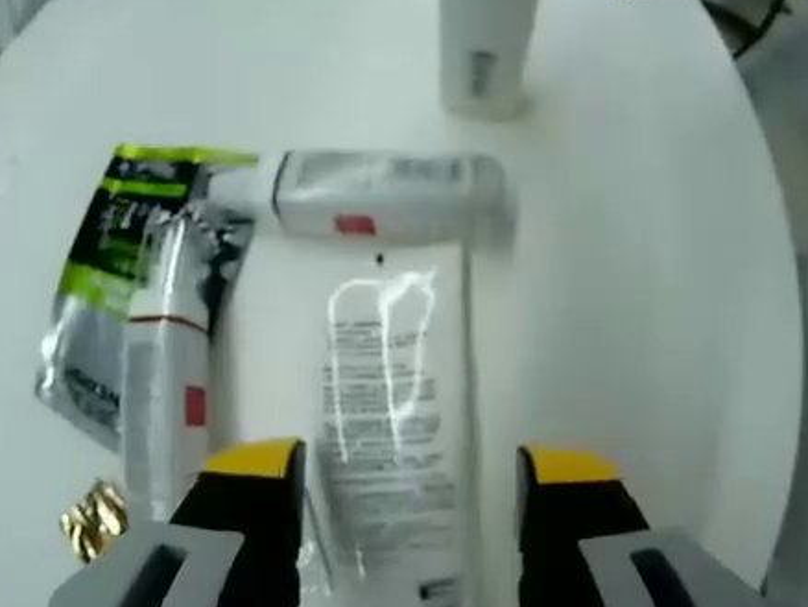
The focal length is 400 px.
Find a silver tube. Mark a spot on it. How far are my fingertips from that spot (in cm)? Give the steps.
Where the fingertips would meet: at (400, 425), depth: about 12.4 cm
Silver tube: at (390, 190), depth: about 13.5 cm
Forward = object depth - fingertip depth = 13.5 - 12.4 = 1.1 cm
Right of the fingertips: about -0.4 cm
Down from the fingertips: about -7.9 cm
Total distance = sqrt(forward^2 + right^2 + down^2) = sqrt(1.1^2 + (-0.4)^2 + (-7.9)^2) = 8.0 cm
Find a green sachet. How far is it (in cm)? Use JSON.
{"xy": [104, 264], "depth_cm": 15.9}
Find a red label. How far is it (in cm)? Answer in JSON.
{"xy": [196, 406], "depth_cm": 12.3}
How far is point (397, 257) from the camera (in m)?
0.149
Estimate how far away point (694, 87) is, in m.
0.191
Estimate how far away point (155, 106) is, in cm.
20.7
